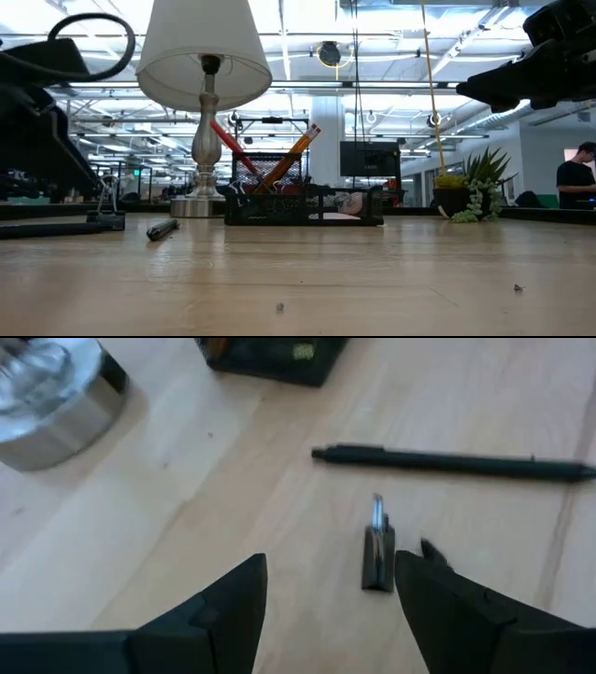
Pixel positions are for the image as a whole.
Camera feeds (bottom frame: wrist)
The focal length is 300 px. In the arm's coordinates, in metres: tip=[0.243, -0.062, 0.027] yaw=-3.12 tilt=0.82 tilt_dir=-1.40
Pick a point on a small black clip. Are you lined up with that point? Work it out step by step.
Small black clip: pixel (377, 551)
Where the gripper would land, going straight down: (335, 587)
Gap right in the picture ≈ 0.022 m
Gap up in the picture ≈ 0.015 m
Picture right, in the arm's axes = (cos(yaw), sin(yaw)) = (cos(-3.12), sin(-3.12)) = (-1.000, -0.022)
Picture up, in the arm's axes = (-sin(yaw), cos(yaw)) = (0.022, -1.000)
Move = gap right × picture right + gap up × picture up = 0.022 × (-1.000, -0.022) + 0.015 × (0.022, -1.000) = (-0.022, -0.015) m
New position = tip + move = (0.243, -0.062) + (-0.022, -0.015) = (0.221, -0.077) m
Length of the move = √((-0.022)² + (-0.015)²) = 0.027 m
Lined up (within 0.02 m)? 0.027 ≥ 0.02, so no
